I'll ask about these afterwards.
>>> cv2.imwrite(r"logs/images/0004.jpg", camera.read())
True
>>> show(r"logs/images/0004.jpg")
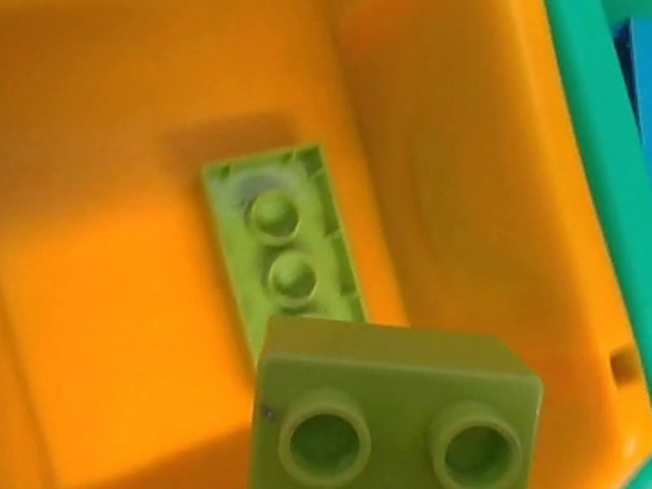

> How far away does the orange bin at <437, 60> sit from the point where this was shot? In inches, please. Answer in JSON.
{"value_in": 6.0}
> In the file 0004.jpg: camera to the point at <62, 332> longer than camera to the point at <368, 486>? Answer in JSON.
{"value": true}
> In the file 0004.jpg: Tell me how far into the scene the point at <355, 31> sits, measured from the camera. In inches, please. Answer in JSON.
{"value_in": 7.2}
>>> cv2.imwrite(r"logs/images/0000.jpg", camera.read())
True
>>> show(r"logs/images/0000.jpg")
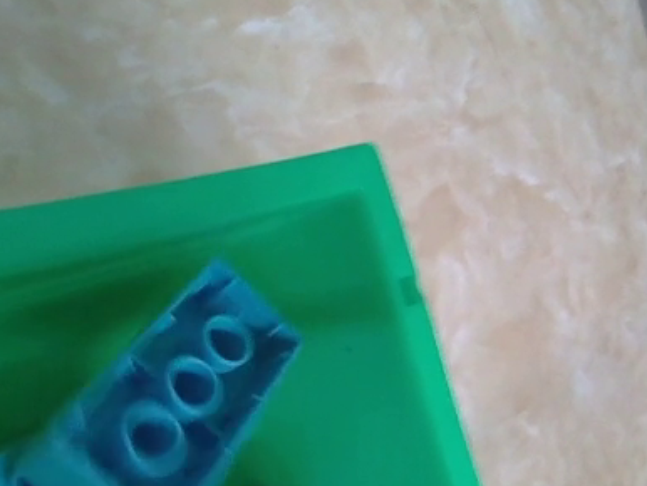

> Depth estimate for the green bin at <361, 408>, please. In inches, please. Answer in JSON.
{"value_in": 6.6}
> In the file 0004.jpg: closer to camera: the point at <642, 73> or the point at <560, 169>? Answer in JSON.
{"value": "point at <560, 169>"}
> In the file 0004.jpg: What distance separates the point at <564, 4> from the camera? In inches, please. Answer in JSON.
{"value_in": 5.2}
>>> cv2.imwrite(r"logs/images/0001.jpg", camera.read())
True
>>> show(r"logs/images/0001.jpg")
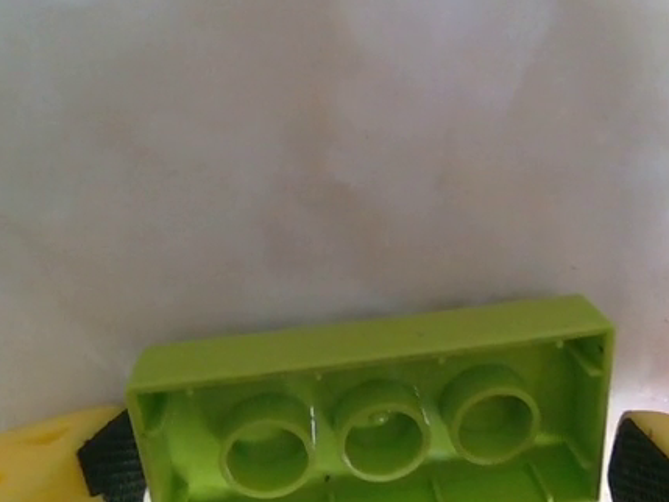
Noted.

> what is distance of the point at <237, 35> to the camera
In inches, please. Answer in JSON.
{"value_in": 3.0}
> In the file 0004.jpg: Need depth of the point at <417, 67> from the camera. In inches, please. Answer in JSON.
{"value_in": 6.3}
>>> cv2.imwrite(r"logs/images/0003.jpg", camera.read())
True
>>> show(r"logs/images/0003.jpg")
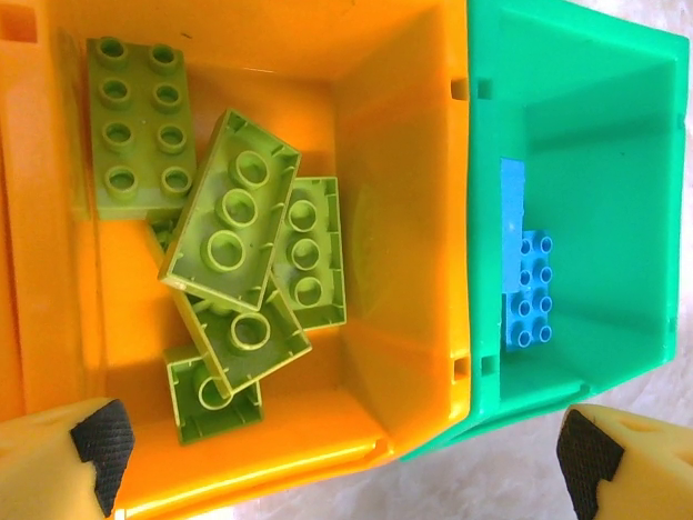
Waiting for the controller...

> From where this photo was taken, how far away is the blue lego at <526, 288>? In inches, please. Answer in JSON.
{"value_in": 9.2}
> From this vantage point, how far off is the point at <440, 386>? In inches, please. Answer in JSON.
{"value_in": 5.7}
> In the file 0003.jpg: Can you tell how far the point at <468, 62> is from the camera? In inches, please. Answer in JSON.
{"value_in": 5.4}
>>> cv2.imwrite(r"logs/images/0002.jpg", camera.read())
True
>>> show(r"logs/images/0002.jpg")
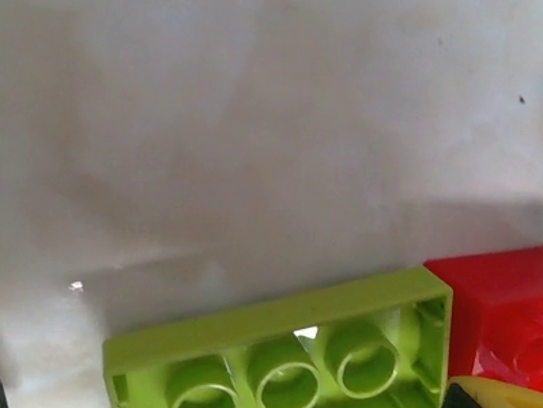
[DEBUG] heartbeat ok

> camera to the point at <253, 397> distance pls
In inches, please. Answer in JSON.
{"value_in": 3.9}
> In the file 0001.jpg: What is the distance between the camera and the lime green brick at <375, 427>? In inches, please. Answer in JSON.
{"value_in": 3.6}
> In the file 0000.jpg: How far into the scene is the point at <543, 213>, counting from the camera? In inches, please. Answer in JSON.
{"value_in": 13.0}
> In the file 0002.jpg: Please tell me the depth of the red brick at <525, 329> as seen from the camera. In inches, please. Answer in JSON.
{"value_in": 3.9}
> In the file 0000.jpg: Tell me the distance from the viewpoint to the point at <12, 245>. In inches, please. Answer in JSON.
{"value_in": 4.1}
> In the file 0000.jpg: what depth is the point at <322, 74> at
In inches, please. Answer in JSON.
{"value_in": 10.1}
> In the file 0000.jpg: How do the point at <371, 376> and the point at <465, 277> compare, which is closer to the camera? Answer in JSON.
{"value": "point at <371, 376>"}
